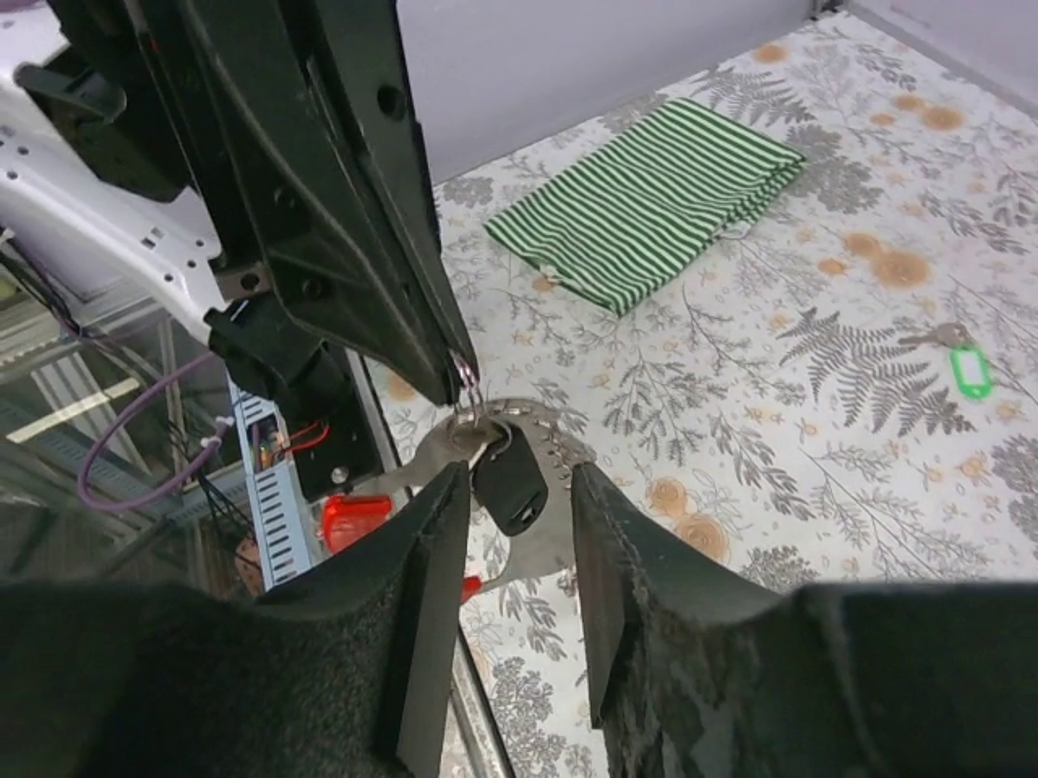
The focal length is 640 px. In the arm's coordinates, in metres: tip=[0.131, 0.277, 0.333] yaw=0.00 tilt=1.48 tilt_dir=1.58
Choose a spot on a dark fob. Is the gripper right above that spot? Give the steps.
Dark fob: pixel (510, 487)
Spot straight below the gripper: (623, 705)
Error right in the image ≈ -0.011 m
Error up in the image ≈ 0.016 m
Image right, in the arm's axes = (cos(yaw), sin(yaw)) = (cos(0.00), sin(0.00)) = (1.000, 0.000)
Image up, in the arm's axes = (-sin(yaw), cos(yaw)) = (0.000, 1.000)
Move = error right × image right + error up × image up = -0.011 × (1.000, 0.000) + 0.016 × (0.000, 1.000) = (-0.011, 0.016) m
Target = tip + move = (0.131, 0.277) + (-0.011, 0.016) = (0.120, 0.293) m
Length of the move = √((-0.011)² + 0.016²) = 0.019 m
Lined up (within 0.02 m)? 0.019 < 0.02, so yes
